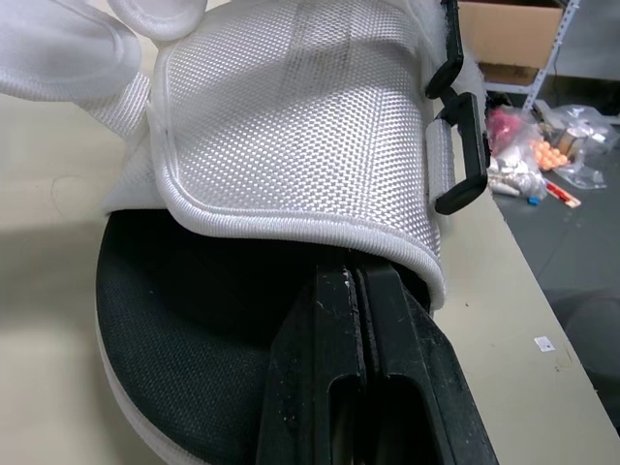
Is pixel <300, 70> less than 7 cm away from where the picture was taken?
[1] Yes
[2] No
[2] No

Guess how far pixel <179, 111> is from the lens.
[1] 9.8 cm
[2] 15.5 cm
[1] 9.8 cm

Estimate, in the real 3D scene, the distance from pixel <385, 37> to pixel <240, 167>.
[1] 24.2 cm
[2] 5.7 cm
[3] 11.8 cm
[2] 5.7 cm

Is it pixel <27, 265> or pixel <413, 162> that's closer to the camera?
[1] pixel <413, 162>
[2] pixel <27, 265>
[1] pixel <413, 162>

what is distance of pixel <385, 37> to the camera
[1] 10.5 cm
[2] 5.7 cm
[1] 10.5 cm

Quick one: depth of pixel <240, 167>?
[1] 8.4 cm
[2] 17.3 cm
[1] 8.4 cm

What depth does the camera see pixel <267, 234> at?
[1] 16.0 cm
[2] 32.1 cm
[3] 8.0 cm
[3] 8.0 cm

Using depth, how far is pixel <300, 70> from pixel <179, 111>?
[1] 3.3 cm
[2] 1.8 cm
[1] 3.3 cm

